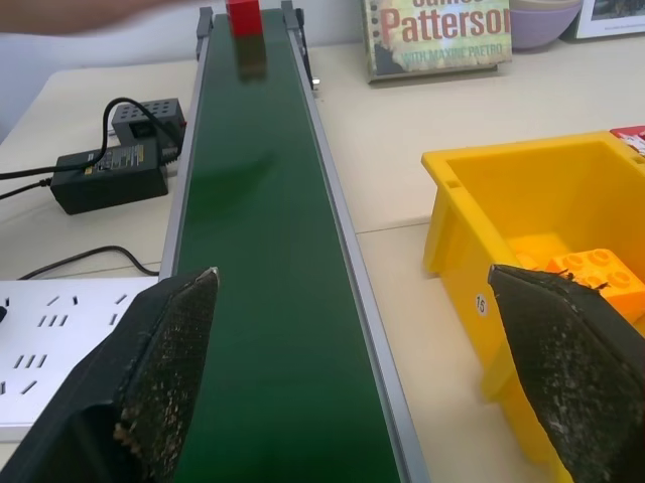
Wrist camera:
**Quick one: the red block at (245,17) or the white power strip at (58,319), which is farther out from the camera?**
The red block

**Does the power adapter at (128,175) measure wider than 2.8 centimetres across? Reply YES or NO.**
YES

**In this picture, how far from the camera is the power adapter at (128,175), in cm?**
33.4 centimetres

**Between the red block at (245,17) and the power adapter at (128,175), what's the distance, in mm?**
221 millimetres

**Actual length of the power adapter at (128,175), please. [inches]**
3.5 inches

